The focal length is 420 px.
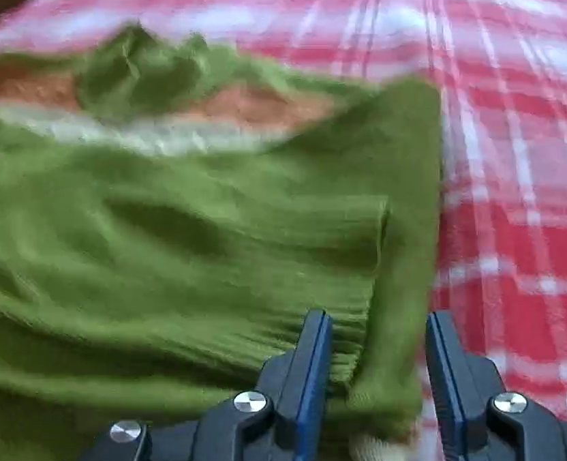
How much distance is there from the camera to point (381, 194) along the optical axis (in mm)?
159

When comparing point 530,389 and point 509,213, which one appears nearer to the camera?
point 530,389

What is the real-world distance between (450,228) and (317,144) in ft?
0.231

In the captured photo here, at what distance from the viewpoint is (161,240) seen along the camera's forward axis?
16.2 cm

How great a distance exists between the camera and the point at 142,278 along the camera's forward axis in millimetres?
154

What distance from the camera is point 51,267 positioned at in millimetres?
153

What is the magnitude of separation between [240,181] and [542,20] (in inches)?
15.56

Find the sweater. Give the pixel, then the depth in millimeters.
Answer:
[113,234], 166 millimeters

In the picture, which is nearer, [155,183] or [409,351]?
[409,351]

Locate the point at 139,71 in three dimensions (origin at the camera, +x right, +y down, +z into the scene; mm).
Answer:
(-105, -107, 266)

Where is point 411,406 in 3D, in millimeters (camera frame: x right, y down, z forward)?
(34, 51, 109)

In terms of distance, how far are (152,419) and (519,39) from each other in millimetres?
394

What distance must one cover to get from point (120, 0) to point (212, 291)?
416 millimetres

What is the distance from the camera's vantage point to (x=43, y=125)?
0.244 meters

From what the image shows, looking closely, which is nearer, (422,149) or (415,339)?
(415,339)

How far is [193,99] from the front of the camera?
0.246 metres

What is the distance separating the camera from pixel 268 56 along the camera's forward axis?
283 mm

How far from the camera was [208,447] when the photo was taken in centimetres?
6.9
